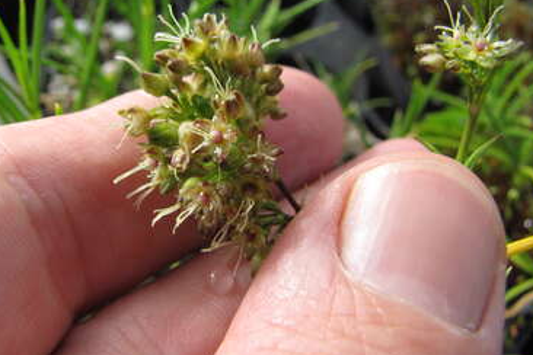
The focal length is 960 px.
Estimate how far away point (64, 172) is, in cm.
12.7
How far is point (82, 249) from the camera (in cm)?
13.0
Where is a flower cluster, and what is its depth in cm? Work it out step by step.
Position in the image: (211, 134)
Endpoints: (185, 18), (255, 265)
Apparent size = sqrt((255 - 185)**2 + (265 - 18)**2) = 257 px
True size ~ 2.9 cm
Distance = focal length * true size / apparent size = 960 * 2.9 / 257 = 10.8 cm
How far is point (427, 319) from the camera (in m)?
0.10
